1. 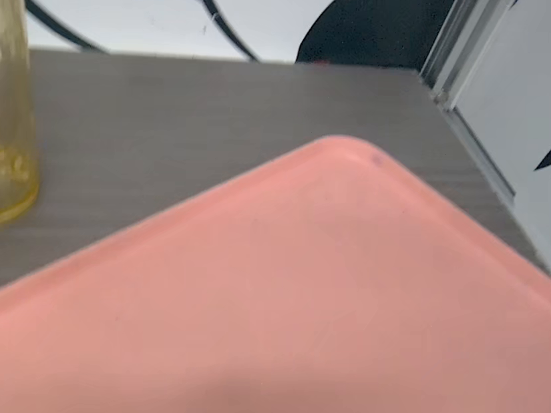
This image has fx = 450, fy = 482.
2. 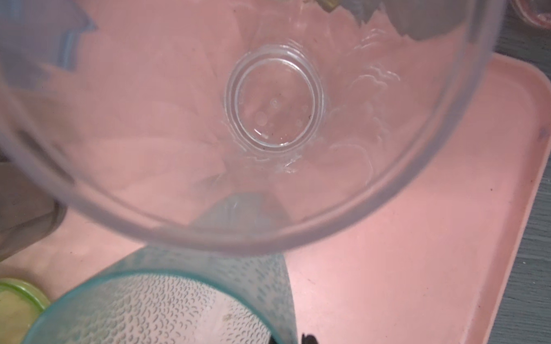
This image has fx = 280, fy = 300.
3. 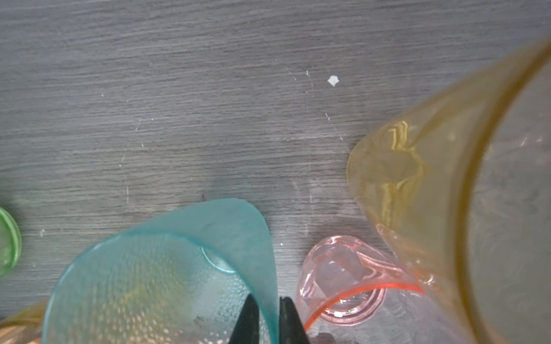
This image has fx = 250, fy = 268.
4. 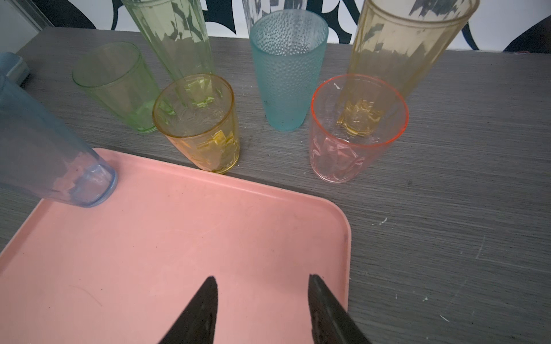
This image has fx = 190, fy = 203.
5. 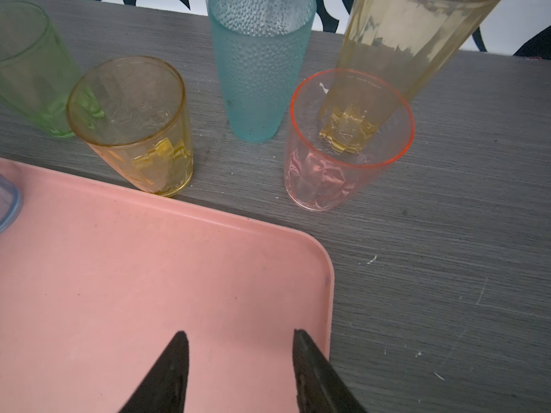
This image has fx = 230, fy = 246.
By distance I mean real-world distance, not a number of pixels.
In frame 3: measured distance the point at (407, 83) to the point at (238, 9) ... 13.4 cm.
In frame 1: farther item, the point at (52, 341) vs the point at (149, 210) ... The point at (149, 210).
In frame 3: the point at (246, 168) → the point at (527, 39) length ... 21.4 cm.
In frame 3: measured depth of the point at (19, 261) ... 20.5 cm.
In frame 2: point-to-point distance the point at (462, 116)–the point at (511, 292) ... 13.1 cm.
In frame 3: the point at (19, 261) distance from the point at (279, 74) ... 26.0 cm.
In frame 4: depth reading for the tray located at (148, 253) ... 21.9 cm.
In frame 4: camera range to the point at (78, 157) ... 20.9 cm.
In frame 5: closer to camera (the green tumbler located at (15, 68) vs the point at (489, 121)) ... The green tumbler located at (15, 68).
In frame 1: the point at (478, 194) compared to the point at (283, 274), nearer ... The point at (283, 274).
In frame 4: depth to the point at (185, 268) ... 20.9 cm.
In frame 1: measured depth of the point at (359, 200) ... 32.8 cm.
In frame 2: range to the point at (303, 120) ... 17.8 cm.
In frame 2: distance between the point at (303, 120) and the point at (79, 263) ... 17.5 cm.
